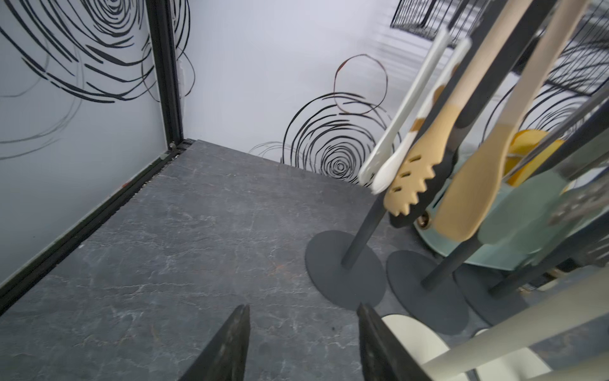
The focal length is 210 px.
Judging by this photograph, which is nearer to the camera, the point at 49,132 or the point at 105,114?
the point at 49,132

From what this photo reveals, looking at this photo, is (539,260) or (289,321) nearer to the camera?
(289,321)

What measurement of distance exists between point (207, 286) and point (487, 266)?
511 millimetres

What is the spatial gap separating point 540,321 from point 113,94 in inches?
23.48

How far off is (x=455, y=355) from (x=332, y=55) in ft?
1.63

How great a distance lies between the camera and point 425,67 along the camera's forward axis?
0.522 feet

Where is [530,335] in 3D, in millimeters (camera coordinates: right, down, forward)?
(184, 108, 171)

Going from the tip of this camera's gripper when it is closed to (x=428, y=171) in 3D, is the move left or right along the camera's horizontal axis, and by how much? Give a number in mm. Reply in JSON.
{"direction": "right", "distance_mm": 101}

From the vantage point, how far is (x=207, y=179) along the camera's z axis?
432mm

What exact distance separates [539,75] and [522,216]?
0.14m

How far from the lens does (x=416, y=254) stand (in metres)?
0.42

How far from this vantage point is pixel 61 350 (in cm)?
20.3

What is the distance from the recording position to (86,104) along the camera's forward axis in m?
0.32

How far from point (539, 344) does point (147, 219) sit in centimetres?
65.3

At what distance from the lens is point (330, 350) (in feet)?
0.85

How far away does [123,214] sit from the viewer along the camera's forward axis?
0.33 meters

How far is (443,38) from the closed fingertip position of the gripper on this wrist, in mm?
190

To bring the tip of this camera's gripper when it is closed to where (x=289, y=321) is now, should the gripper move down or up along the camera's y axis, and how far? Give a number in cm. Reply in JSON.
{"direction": "down", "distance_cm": 10.4}

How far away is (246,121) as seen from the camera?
534mm

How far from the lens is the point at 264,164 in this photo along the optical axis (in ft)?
1.73

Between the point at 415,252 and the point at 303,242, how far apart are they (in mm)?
231

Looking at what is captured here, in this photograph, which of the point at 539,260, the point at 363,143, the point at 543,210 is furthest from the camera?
the point at 363,143

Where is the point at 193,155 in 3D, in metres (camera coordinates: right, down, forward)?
(-0.245, -0.079, 0.480)

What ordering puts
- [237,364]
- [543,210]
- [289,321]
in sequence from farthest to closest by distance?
[289,321] > [543,210] > [237,364]

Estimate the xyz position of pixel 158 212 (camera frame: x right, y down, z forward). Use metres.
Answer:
(-0.233, 0.030, 0.345)

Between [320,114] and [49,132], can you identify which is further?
[320,114]

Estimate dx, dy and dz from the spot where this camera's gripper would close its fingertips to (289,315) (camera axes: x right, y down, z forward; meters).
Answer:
(-0.017, 0.100, 0.184)
